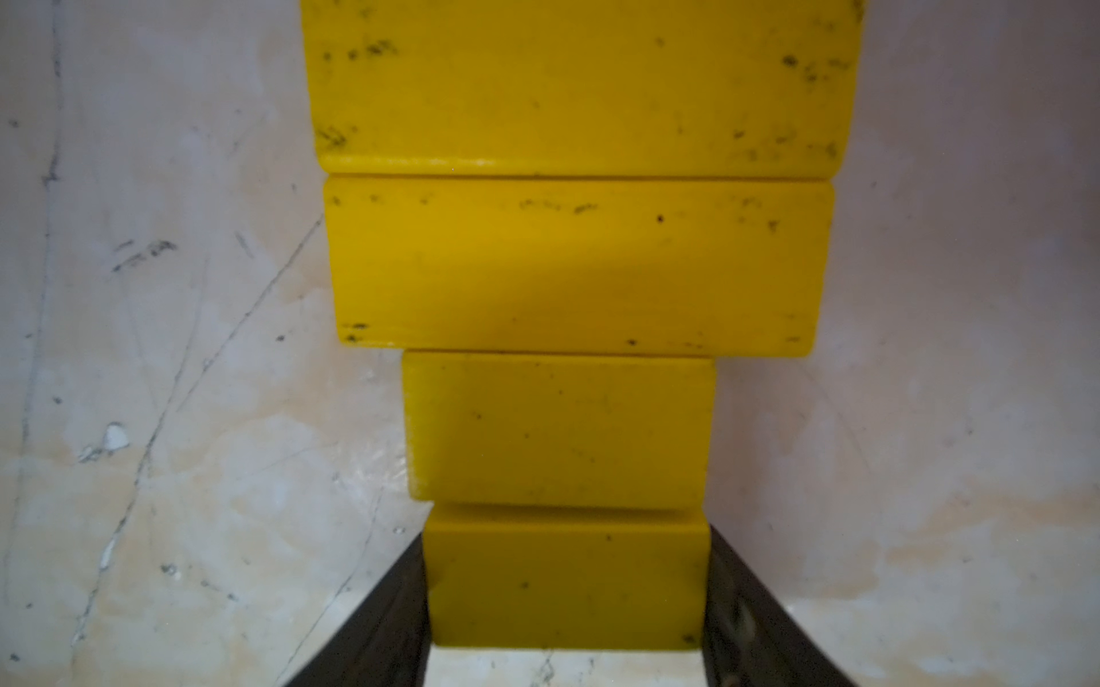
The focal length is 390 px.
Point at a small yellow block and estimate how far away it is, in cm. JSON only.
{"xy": [565, 576], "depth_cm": 8.3}
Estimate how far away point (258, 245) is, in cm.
8.8
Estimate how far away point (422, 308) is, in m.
0.073
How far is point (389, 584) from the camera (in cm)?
7.7
